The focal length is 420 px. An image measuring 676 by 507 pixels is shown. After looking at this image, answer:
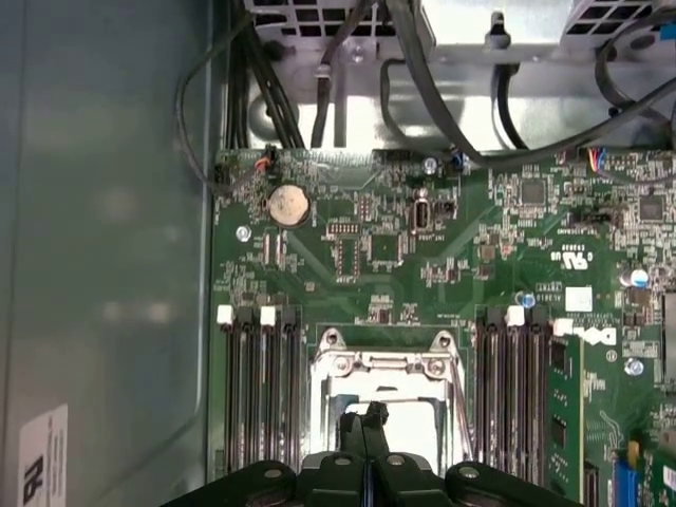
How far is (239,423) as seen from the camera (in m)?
0.212

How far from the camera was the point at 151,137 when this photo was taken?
16.0cm

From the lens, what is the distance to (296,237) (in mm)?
216

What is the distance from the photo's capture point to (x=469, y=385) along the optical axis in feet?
0.679

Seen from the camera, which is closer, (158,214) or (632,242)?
(158,214)

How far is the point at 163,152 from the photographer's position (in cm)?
16.9

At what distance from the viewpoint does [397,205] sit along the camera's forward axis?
0.214 metres

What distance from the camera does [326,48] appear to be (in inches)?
9.23

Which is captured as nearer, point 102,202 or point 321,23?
point 102,202

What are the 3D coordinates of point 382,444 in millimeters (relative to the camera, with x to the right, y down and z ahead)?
(14, 58, 131)

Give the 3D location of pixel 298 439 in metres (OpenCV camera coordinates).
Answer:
(-0.019, 0.091, 0.210)

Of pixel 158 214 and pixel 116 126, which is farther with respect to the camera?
pixel 158 214

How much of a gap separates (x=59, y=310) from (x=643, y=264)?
0.247 m

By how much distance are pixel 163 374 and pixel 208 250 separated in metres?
0.069

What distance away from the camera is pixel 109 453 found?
13.3 cm

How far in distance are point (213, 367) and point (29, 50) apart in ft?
0.512

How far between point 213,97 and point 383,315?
5.73 inches

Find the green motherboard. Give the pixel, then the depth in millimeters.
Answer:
(423,254), 212 millimeters
